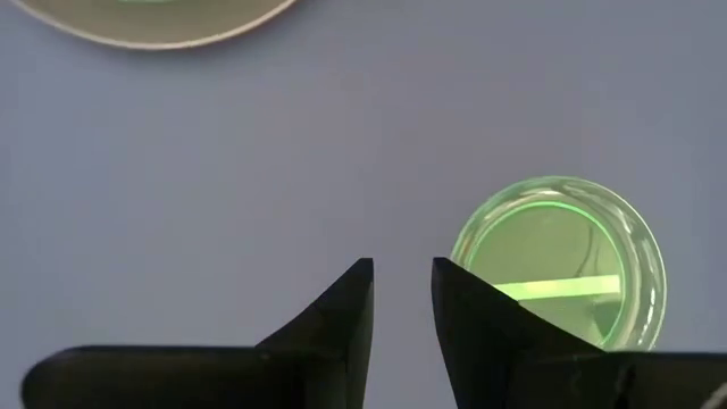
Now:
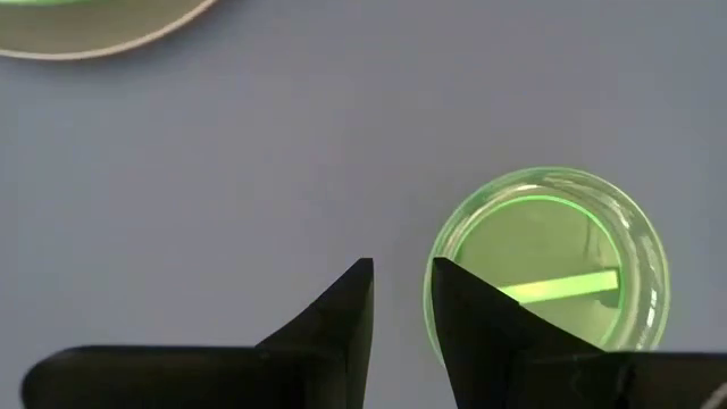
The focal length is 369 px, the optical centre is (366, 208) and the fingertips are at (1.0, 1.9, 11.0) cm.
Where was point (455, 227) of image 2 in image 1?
[471, 231]
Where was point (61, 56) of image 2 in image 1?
[149, 45]
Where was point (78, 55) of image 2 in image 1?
[167, 45]
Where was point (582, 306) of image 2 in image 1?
[583, 305]
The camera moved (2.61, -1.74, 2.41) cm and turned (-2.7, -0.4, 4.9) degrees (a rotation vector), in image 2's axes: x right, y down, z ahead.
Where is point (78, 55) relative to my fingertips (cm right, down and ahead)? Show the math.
In image 1: (167, 45)
Lens distortion: small
Without the rotation = (167, 45) rotated by (2.7, 0.4, -4.9) degrees = (152, 42)
Parallax in x = 152 − 78 = 74 px
Pixels from centre = 152 − 366 = -214 px
Depth = (focal length × move right − pixels from centre × move ahead) ÷ parallax = (369 × 2.61 − (-214) × 2.41) ÷ 74 = (963.09 − (-515.74)) ÷ 74 = 1478.83 ÷ 74 = 20.0 cm
Right of the camera ≈ -15.8 cm
Down from the camera ≈ -8.4 cm
Offset = (right, down, depth) − fingertips = (-15.8, -8.4, 20.0) − (1.0, 1.9, 11.0) = (-16.8, -10.3, 9.0) cm
Between the fingers? no
